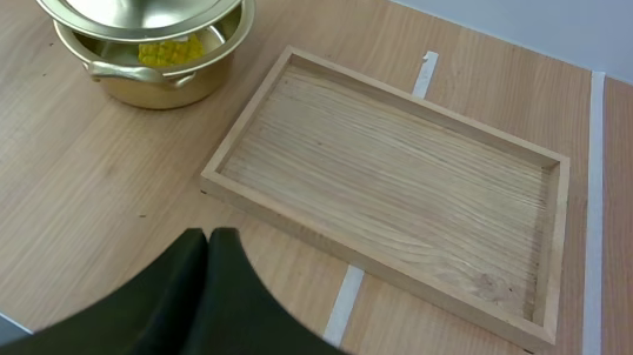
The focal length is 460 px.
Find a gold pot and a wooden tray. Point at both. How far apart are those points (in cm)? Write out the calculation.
Gold pot: pixel (186, 89), depth ≈ 37.7 cm
Wooden tray: pixel (430, 199), depth ≈ 36.0 cm
Offset across the image ≈ 21.4 cm
Depth offset = 37.7 − 36.0 = 1.7 cm
Total distance = √(offset across the image² + depth offset²) = √(21.4² + 1.7²) = 21.5 cm
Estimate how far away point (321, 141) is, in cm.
38.5
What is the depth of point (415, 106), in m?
0.40
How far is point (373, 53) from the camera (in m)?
0.46
